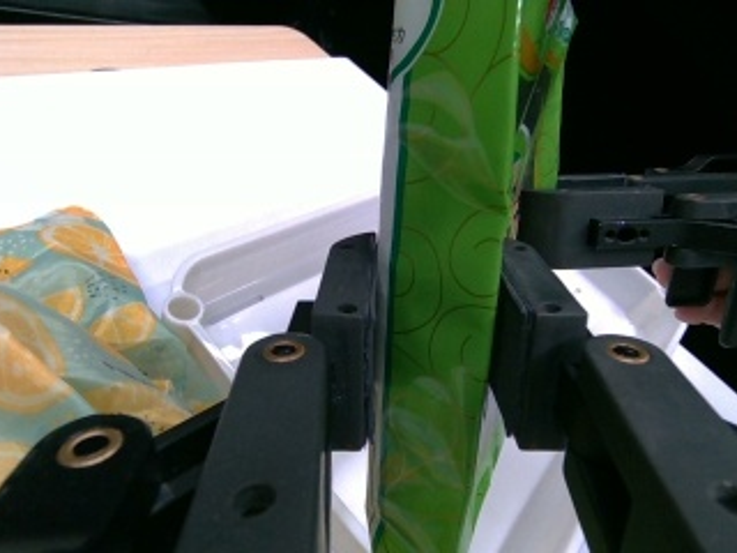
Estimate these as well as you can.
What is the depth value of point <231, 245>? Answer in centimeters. I'd say 24.7cm.
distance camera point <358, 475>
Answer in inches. Point <358, 475> sits about 8.9in away.
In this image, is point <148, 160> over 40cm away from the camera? No.
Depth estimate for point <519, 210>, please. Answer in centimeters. It's 14.9cm away.
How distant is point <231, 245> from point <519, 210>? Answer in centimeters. Looks like 14.9cm.
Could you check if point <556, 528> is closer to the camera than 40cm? Yes.
